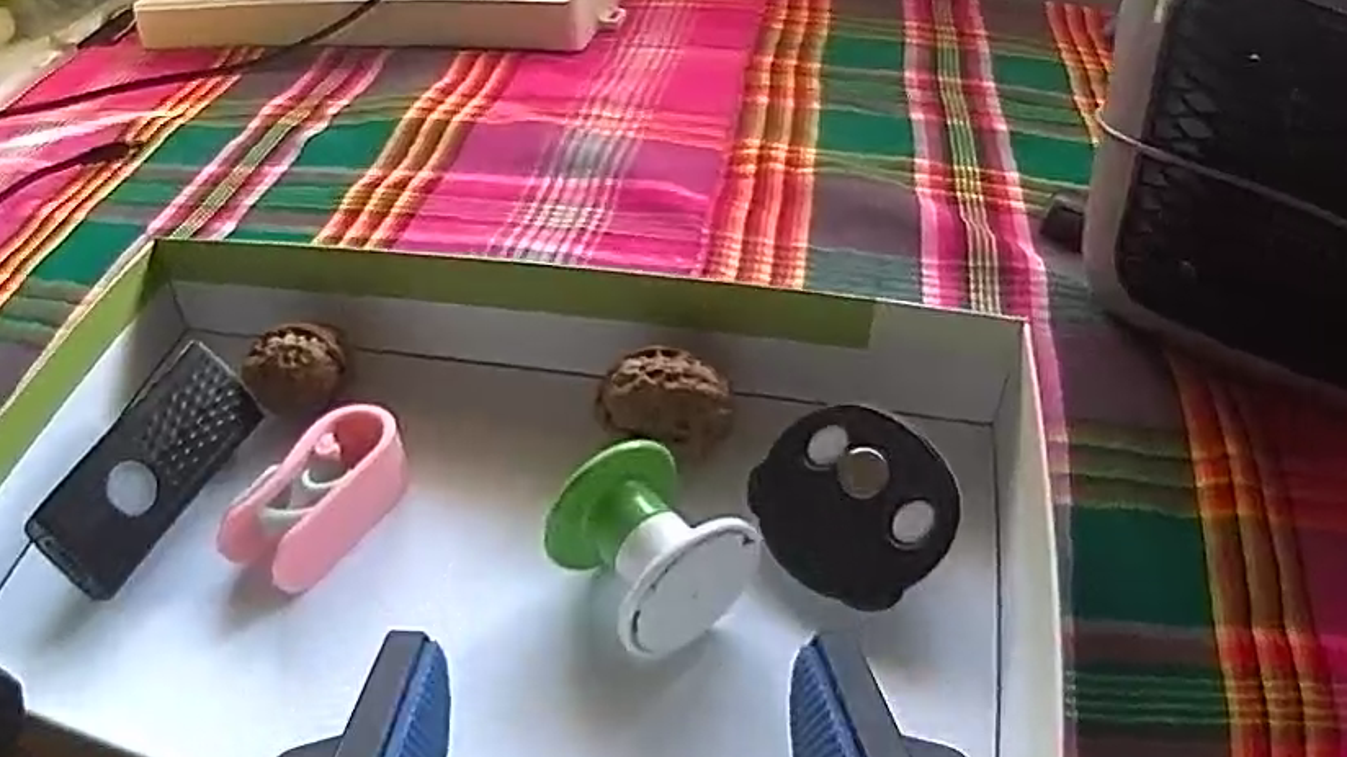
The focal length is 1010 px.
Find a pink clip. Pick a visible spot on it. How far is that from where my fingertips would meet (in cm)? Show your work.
Where the fingertips would meet: at (619, 684), depth ≈ 12.9 cm
Pink clip: at (340, 479), depth ≈ 22.0 cm
Ahead = object depth − fingertip depth = 22.0 − 12.9 = 9.1 cm
Right of the fingertips ≈ -6.2 cm
Down from the fingertips ≈ -2.0 cm
Total distance = √(ahead² + right² + down²) = √(9.1² + (-6.2)² + (-2.0)²) = 11.2 cm
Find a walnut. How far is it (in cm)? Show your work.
Pixel: (677, 398)
Edges: (603, 378), (732, 421)
Size in pixels = √((732 − 603)² + (421 − 378)²) = 136 px
Real size ≈ 3.1 cm
Distance = focal length × real size / size in pixels = 1010 × 3.1 / 136 = 23.0 cm
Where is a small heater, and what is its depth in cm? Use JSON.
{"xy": [1321, 95], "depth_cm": 19.1}
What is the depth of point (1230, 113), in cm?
20.9
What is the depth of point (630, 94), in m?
0.39
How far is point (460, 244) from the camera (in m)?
0.31
